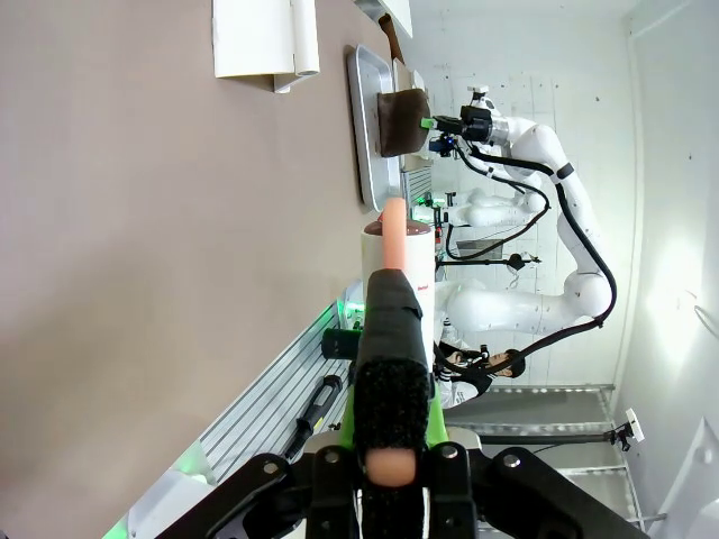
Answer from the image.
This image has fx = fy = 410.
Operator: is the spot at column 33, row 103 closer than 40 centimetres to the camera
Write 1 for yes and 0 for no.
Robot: 1
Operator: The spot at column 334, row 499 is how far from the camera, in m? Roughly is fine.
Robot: around 0.09 metres
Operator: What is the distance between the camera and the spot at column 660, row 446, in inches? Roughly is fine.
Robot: around 92 inches
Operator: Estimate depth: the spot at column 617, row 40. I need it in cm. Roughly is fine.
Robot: around 281 centimetres
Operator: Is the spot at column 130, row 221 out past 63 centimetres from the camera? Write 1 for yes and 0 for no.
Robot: 0
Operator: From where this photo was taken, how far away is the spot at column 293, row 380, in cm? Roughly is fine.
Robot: around 84 centimetres
